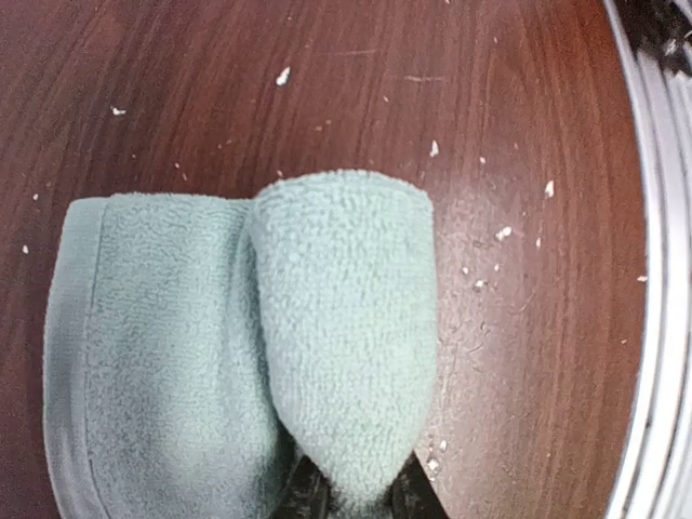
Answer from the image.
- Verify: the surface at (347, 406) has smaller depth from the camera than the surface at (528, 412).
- yes
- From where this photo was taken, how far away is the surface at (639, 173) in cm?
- 14.6 cm
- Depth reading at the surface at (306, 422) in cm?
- 6.8 cm
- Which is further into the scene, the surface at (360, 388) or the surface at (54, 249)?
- the surface at (54, 249)
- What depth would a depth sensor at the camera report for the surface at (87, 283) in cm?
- 9.0 cm
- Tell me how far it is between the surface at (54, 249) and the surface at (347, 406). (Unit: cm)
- 12.3 cm
